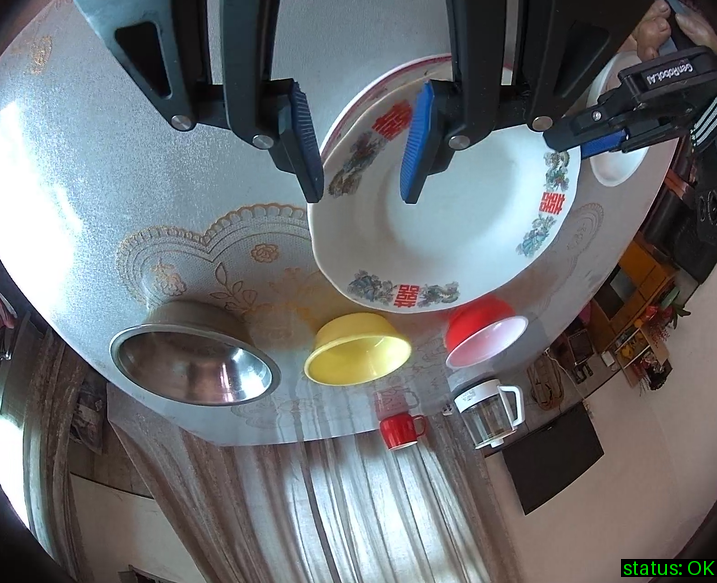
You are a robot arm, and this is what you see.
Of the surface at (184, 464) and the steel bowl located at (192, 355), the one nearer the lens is the steel bowl located at (192, 355).
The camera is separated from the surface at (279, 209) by 18.1 cm.
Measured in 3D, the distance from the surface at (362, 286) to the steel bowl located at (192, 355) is 21.1 cm.
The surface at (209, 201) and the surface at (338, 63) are 11.9 cm apart.
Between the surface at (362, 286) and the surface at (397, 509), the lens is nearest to the surface at (362, 286).
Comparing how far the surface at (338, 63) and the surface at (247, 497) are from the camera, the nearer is the surface at (338, 63).
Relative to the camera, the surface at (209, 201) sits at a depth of 16.2 cm.
